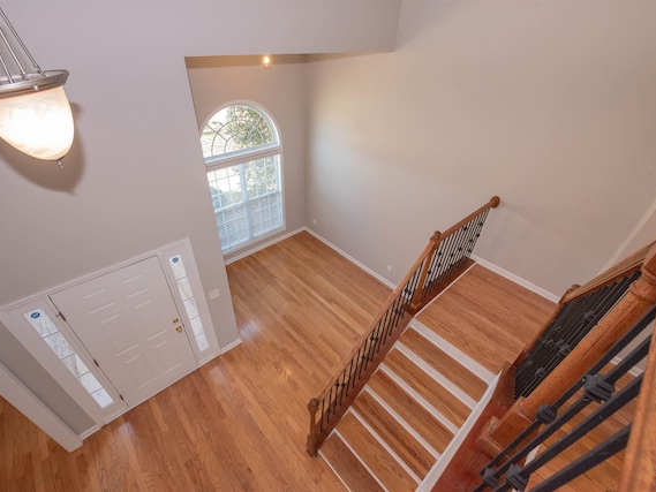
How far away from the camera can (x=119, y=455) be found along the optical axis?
3.39 metres

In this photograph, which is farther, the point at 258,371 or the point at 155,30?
the point at 258,371

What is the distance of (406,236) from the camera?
5226 millimetres

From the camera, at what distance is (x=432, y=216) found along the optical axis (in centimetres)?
470

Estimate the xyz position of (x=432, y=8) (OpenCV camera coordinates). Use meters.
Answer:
(1.28, -2.92, 3.70)

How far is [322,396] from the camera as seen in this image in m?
2.77

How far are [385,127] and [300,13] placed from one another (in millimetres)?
2189

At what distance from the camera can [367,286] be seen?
6033 mm

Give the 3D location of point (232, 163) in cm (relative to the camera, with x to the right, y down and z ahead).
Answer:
(-183, -158, 552)

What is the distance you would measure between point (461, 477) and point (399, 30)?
5.07 meters

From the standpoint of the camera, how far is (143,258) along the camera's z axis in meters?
3.07

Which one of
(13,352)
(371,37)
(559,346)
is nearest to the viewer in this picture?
(559,346)

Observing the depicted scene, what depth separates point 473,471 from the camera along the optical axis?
2347 millimetres

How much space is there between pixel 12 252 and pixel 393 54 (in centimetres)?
489

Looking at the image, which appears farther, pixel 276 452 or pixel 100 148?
pixel 276 452

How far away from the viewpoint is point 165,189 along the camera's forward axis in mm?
2893

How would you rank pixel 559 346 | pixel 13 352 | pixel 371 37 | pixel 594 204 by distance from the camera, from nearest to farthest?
pixel 559 346 → pixel 13 352 → pixel 594 204 → pixel 371 37

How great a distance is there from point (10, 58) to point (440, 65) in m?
4.19

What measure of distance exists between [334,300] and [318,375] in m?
1.59

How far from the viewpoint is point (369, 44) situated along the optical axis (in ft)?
12.7

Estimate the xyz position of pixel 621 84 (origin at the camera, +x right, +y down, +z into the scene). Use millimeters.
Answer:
(2636, -1454, 2797)

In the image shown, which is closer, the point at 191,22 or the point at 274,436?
the point at 191,22

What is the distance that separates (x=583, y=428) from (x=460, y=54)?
4038 mm
